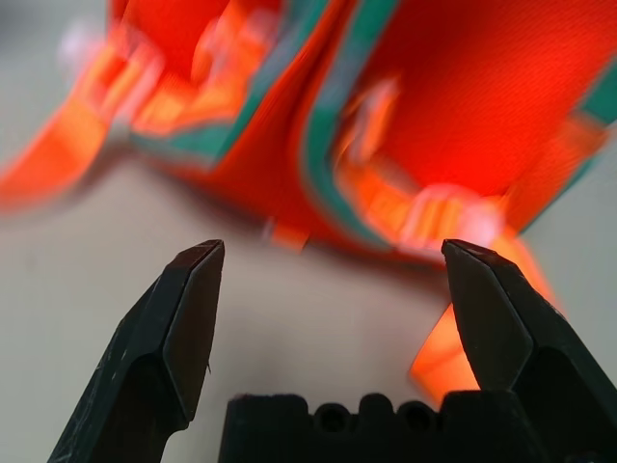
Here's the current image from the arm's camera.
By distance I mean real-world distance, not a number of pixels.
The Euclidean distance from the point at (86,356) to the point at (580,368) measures 7 in.
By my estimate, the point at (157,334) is 3 in from the camera.
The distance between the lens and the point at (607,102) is 7 in.
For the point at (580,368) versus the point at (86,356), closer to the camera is the point at (580,368).
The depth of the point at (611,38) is 6 in.
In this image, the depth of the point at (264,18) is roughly 6 in.
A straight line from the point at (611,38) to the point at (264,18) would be 6 in long.
